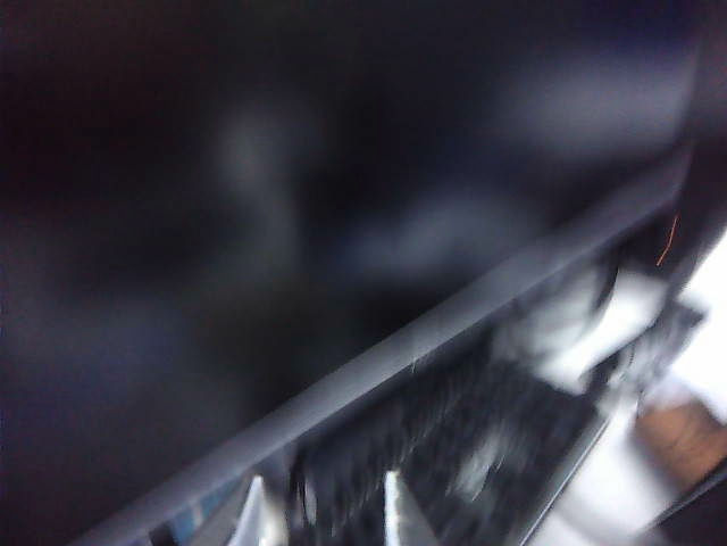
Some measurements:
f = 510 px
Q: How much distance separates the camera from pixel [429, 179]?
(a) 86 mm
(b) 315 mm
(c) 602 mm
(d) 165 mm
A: b
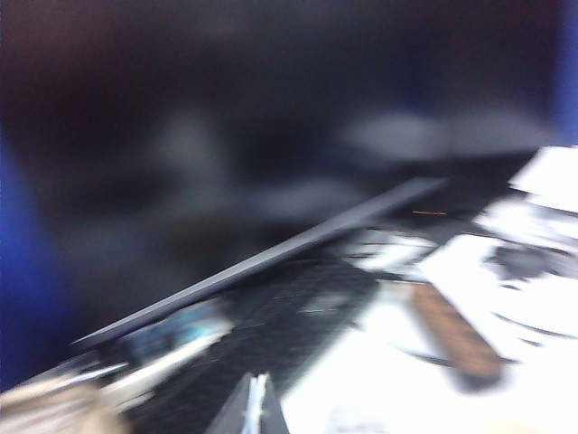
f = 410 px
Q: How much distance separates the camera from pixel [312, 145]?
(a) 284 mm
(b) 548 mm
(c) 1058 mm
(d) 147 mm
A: b
